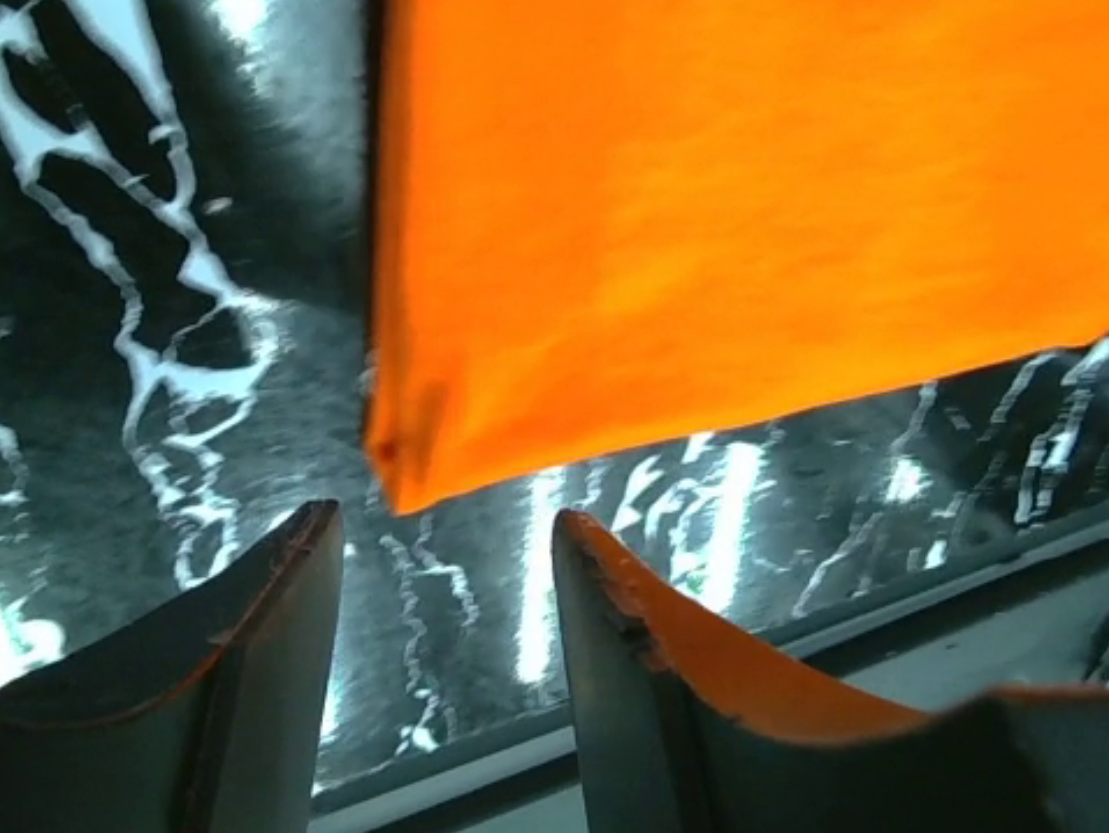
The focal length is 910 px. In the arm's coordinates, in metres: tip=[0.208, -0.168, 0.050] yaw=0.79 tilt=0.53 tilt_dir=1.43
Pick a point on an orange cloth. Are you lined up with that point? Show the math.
Orange cloth: at (766, 128)
Where the gripper would land: (367, 415)
Offset right in the image ≈ 0.082 m
Offset up in the image ≈ 0.050 m
Image right, in the arm's axes = (cos(yaw), sin(yaw)) = (cos(0.79), sin(0.79)) = (0.704, 0.710)
Image up, in the arm's axes = (-sin(yaw), cos(yaw)) = (-0.710, 0.704)
Move = offset right · image right + offset up · image up = 0.082 · (0.704, 0.710) + 0.050 · (-0.710, 0.704) = (0.022, 0.093) m
Goal = tip + move = (0.208, -0.168) + (0.022, 0.093) = (0.230, -0.075) m
Distance to move = √(0.022² + 0.093²) = 0.096 m
Lined up (within 0.02 m)? 0.096 ≥ 0.02, so no
